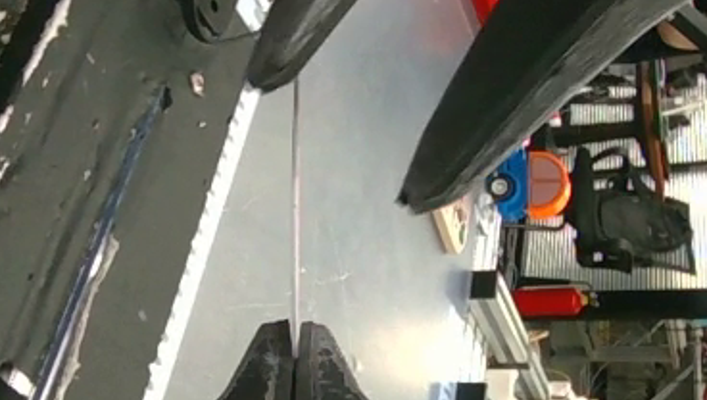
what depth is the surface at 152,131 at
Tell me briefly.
It's about 0.349 metres away.
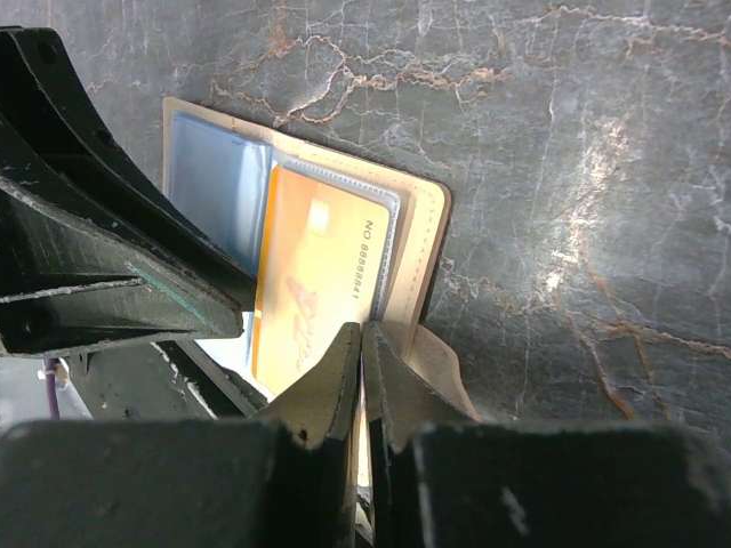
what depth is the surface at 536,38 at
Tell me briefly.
It's about 0.112 metres away.
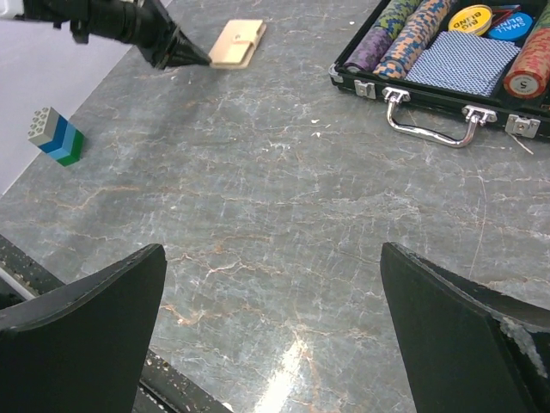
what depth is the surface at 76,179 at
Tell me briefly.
It's about 0.617 metres away.
